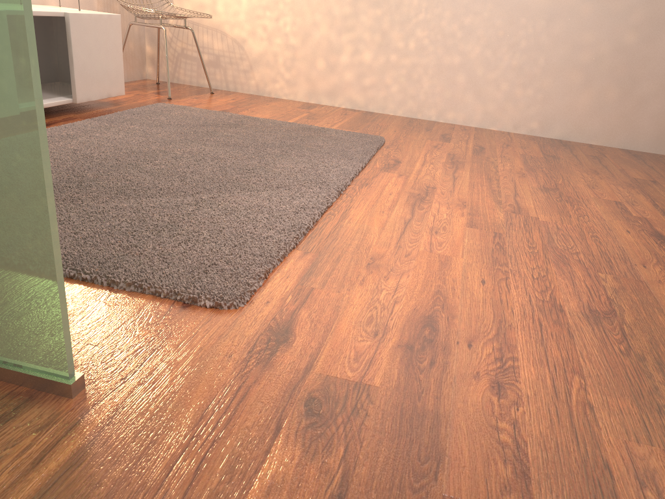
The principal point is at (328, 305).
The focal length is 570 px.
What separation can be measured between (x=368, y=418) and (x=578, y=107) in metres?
3.31

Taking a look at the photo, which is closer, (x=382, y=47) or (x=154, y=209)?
(x=154, y=209)

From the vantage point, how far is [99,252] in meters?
1.33

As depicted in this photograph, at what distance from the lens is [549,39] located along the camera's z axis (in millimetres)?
3416

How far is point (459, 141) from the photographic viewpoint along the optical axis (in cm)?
321

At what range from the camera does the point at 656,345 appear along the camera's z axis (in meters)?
1.26

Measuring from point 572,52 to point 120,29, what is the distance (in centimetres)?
257

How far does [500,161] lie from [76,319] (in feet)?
7.58

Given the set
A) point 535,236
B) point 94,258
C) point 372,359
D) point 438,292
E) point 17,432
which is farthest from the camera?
point 535,236

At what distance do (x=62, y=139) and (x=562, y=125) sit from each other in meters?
2.89

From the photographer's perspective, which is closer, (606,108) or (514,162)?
(514,162)

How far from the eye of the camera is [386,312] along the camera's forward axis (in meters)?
1.26

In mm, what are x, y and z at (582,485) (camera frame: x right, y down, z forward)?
(371, 263, 838)

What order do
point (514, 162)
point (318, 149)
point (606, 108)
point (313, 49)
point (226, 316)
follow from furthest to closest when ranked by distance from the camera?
point (313, 49) > point (606, 108) > point (514, 162) > point (318, 149) > point (226, 316)

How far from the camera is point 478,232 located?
1.81 meters

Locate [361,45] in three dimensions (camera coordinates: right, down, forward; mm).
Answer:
(213, -1664, 3679)

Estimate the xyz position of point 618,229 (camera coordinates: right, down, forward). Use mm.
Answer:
(1017, -264, 2008)

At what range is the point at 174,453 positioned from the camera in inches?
31.8

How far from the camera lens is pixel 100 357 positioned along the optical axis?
3.26 feet

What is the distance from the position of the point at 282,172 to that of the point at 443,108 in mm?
1995

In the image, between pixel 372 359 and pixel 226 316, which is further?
pixel 226 316

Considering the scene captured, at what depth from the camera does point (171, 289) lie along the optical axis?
1208 millimetres

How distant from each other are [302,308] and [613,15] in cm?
314
